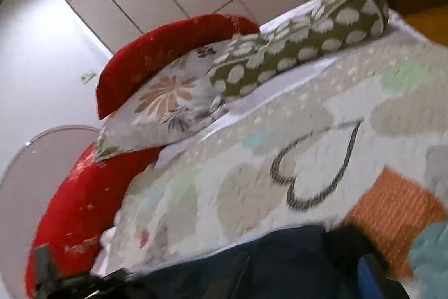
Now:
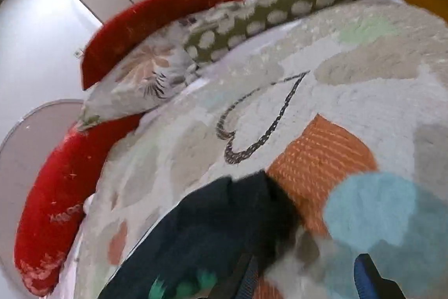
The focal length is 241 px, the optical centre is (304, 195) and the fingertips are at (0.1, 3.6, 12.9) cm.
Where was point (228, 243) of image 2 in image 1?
[318, 289]
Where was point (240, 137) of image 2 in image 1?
[302, 183]
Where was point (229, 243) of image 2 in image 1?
[319, 289]
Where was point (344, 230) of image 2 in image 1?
[427, 271]
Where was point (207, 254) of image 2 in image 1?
out of view
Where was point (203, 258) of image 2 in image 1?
out of view
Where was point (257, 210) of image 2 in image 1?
[347, 257]
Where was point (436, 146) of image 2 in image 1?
out of view
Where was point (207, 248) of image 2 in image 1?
[295, 294]
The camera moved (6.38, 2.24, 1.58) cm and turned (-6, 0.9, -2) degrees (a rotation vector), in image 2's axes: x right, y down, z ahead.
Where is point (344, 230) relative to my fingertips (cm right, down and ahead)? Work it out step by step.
Same point in image 1: (427, 271)
Lens distortion: too large to triangulate
Estimated depth ≈ 14.7 cm
Right of the camera = (x − centre x) × depth / focal length = (344 − 304) × 14.7 / 241 = 2.4 cm
Down from the camera = (y − centre y) × depth / focal length = (230 − 195) × 14.7 / 241 = 2.1 cm
Offset = (right, down, depth) − fingertips = (2.4, 2.1, 14.7) − (0.1, 3.6, 12.9) = (2.3, -1.5, 1.8) cm
Between the fingers? no
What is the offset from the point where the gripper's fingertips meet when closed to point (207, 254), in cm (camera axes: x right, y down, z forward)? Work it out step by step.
Same point in image 1: out of view, so can't triangulate
Estimated depth ≈ 16.0 cm
Right of the camera ≈ -7.0 cm
Down from the camera ≈ 4.2 cm
Offset = (right, down, depth) − fingertips = (-7.0, 4.2, 16.0) − (0.1, 3.6, 12.9) = (-7.1, 0.6, 3.1) cm
Between the fingers? no
